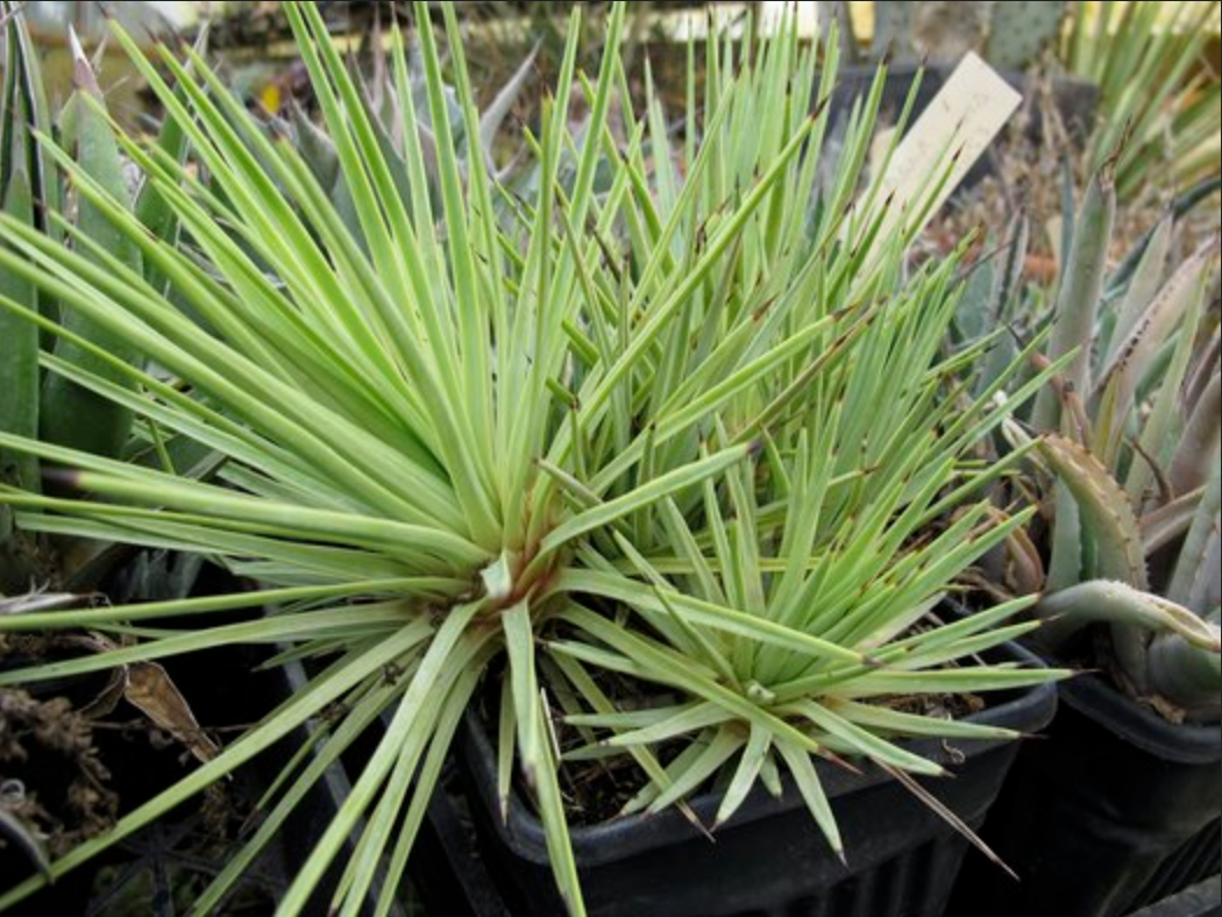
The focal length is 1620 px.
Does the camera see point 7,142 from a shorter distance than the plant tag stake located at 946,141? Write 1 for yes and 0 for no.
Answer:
1
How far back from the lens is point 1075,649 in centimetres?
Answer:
Around 37.8cm.
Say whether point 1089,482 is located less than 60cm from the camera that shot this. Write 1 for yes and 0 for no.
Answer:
1
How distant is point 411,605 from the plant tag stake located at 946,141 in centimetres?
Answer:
Around 19.7cm.
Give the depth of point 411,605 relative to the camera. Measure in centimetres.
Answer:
Around 32.3cm.
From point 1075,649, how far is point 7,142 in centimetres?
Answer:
Around 26.1cm.
